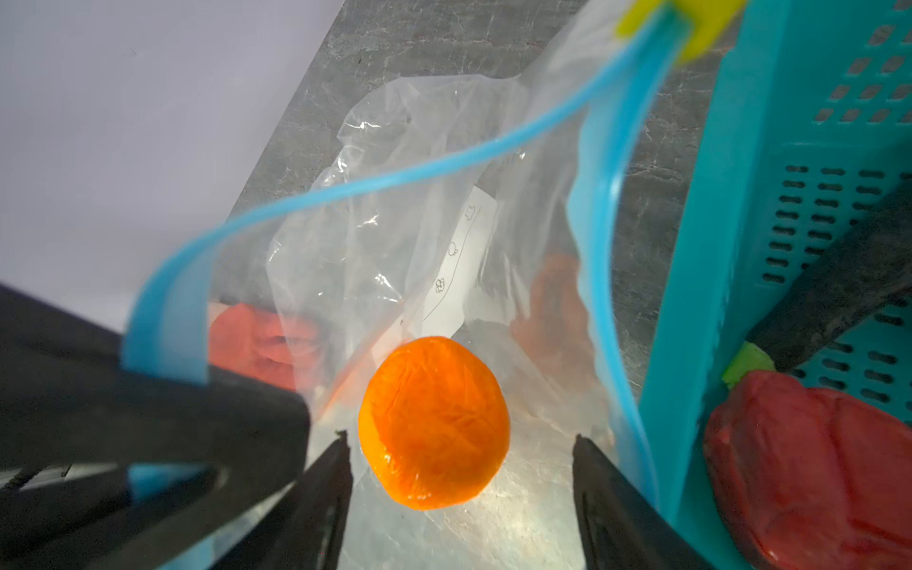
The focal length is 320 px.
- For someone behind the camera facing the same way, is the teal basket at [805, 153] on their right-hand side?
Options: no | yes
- yes
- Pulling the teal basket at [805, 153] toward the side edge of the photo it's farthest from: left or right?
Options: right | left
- left
